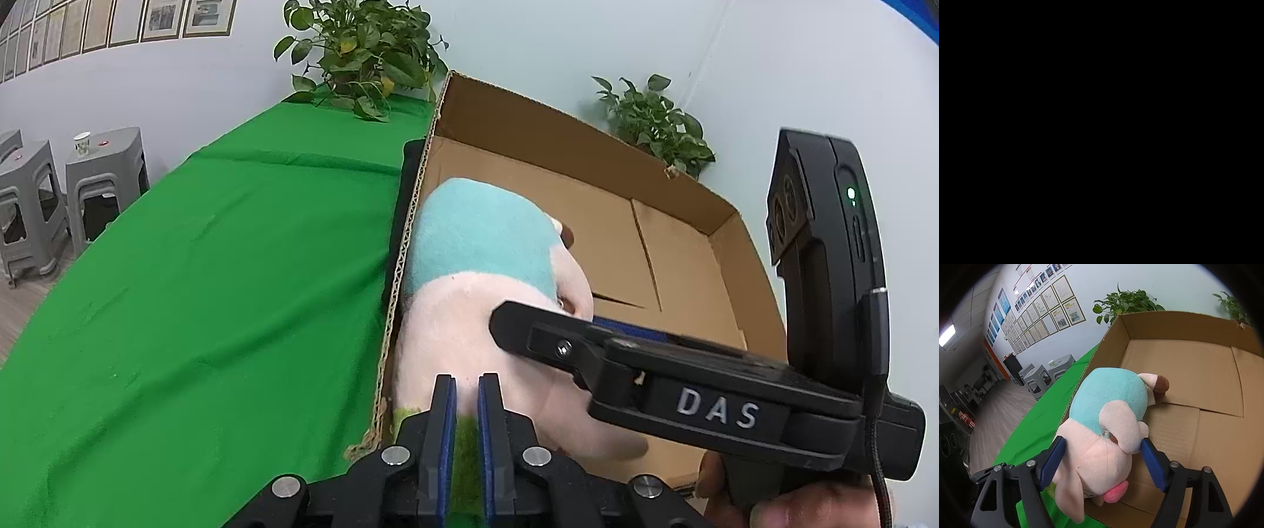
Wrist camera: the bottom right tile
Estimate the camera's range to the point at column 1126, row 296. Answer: Around 2.4 ft.
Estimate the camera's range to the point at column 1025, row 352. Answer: Around 7.9 ft.
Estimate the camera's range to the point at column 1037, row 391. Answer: Around 5.9 ft.
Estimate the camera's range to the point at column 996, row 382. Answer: Around 16.2 ft.
